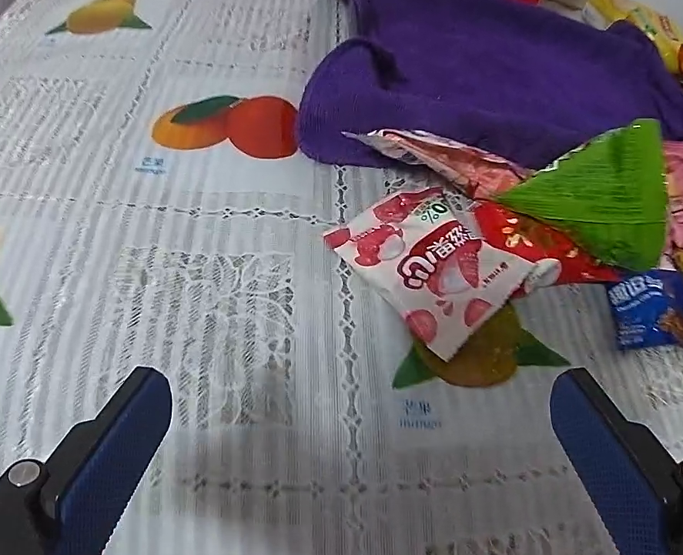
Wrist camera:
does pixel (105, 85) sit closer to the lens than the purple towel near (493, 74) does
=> Yes.
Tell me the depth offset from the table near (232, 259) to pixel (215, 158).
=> 0.030 m.
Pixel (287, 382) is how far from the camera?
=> 0.173 m.
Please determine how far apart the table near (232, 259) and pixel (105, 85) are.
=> 0.155 m.
